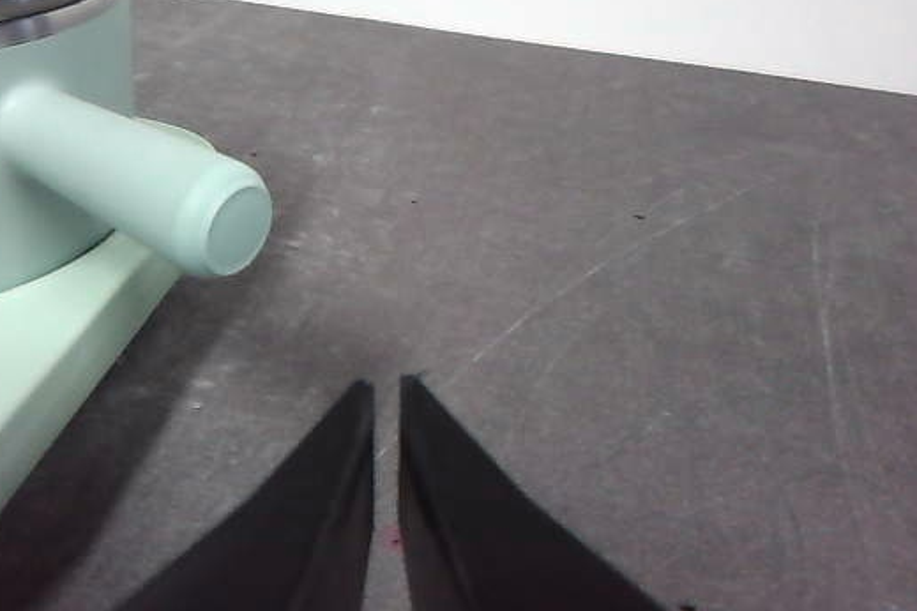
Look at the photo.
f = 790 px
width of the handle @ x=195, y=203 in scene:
29 millimeters.
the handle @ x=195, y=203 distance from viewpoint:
193 millimeters.
